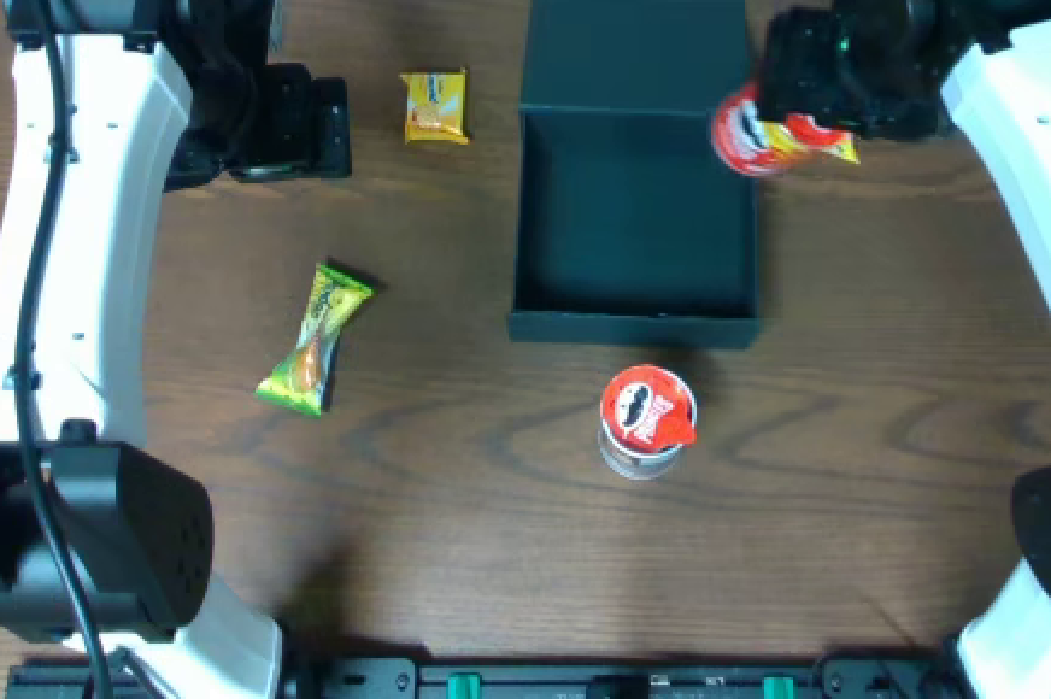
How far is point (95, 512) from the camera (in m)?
0.409
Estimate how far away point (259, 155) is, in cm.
66.1
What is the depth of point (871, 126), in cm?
67.2
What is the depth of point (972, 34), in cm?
47.5
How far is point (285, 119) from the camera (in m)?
0.666
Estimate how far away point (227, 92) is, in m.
0.596
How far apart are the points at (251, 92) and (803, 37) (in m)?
0.326
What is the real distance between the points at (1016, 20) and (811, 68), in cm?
19.2
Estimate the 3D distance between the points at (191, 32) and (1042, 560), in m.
0.461
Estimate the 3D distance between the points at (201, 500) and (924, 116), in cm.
46.2
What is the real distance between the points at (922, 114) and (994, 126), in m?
0.189
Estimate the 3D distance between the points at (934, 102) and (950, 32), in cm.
19.1
